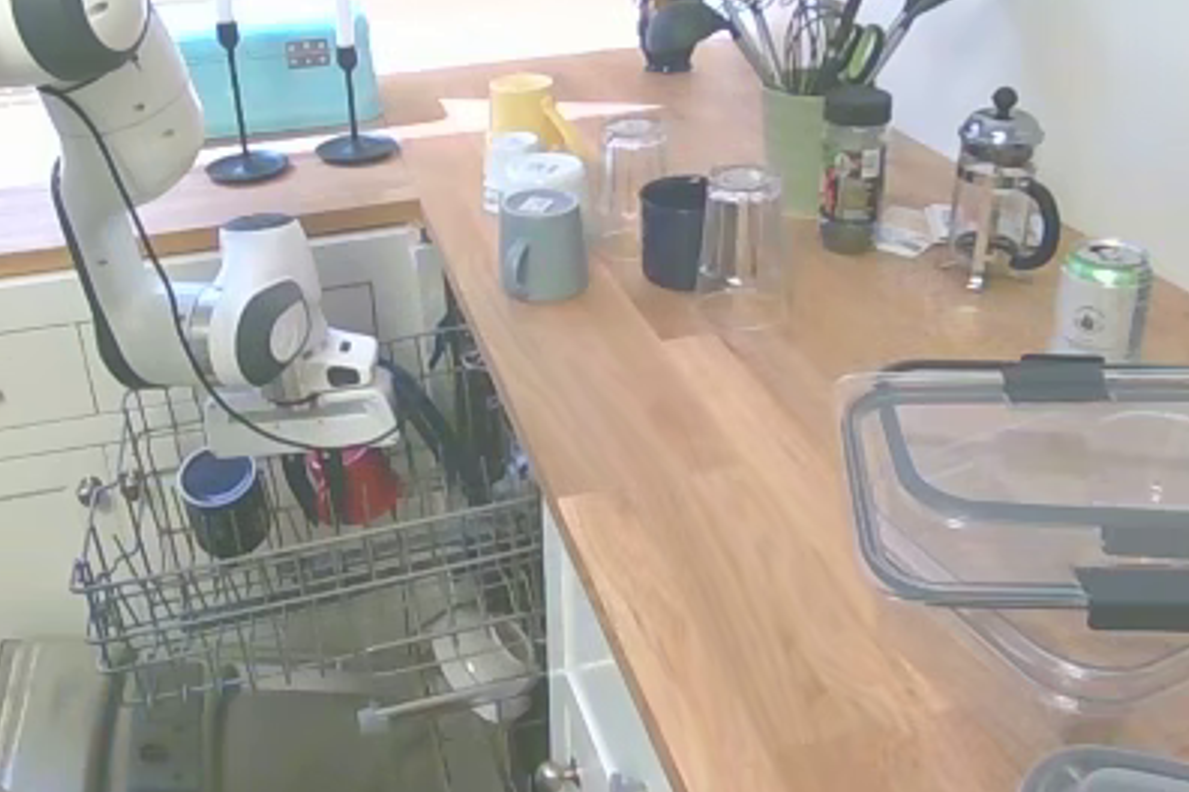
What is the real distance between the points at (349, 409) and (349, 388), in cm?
3.2
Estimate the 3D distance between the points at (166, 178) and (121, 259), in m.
0.133
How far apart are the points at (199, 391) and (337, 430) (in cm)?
14.6
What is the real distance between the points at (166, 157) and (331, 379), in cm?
33.5
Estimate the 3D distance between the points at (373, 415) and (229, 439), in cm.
15.3
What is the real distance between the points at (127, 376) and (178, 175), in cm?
23.6
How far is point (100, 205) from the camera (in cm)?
93.2
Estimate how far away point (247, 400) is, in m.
1.175
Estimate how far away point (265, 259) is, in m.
1.067
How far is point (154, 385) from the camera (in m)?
1.055
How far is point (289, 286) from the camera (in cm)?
105.9
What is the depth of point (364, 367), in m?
1.142
